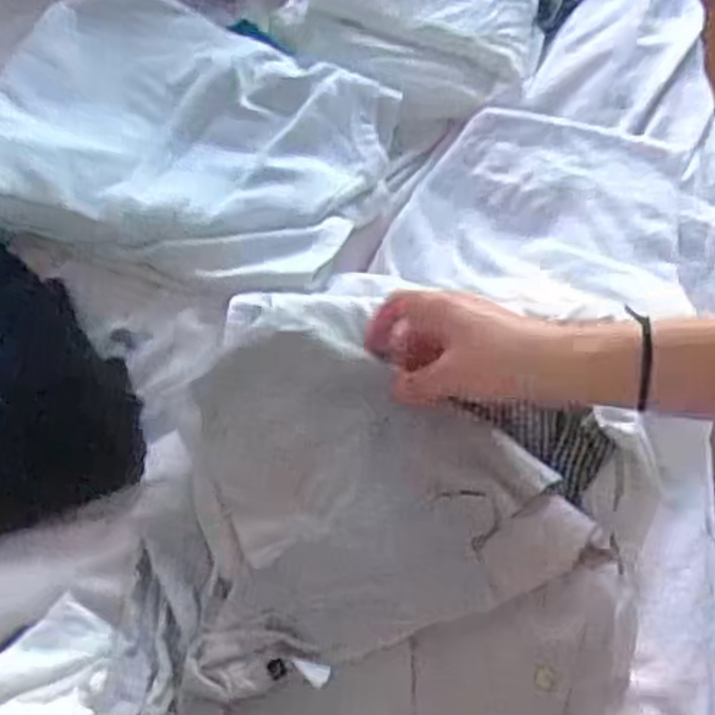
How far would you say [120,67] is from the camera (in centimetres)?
69.4

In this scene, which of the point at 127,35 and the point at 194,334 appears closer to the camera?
the point at 194,334

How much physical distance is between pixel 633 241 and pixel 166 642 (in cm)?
44.3

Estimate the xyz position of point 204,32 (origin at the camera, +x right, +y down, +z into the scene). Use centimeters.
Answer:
(-13.0, -27.5, 72.8)

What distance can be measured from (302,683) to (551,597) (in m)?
0.153

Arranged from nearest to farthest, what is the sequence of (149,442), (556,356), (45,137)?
(556,356) < (149,442) < (45,137)

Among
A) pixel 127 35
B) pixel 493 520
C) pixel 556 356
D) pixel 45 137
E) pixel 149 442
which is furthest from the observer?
pixel 127 35

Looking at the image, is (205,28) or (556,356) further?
(205,28)

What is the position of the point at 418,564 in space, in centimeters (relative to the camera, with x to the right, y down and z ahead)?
(3.5, 12.1, 50.7)

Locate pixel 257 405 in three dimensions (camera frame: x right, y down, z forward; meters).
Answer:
(-0.061, 0.029, 0.525)

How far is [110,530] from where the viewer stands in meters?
0.543

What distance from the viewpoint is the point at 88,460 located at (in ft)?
1.839

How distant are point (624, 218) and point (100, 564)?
46.1 cm

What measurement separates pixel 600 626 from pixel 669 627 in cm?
4.8

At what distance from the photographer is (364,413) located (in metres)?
0.519

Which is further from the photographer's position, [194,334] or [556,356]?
[194,334]

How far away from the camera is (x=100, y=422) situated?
577 mm

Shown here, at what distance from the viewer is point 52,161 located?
2.051 feet

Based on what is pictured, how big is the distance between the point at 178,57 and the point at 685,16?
51.7cm

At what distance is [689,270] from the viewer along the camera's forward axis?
671 millimetres

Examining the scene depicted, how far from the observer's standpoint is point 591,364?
460 millimetres

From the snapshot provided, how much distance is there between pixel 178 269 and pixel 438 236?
8.21 inches

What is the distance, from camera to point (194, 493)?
1.739 feet
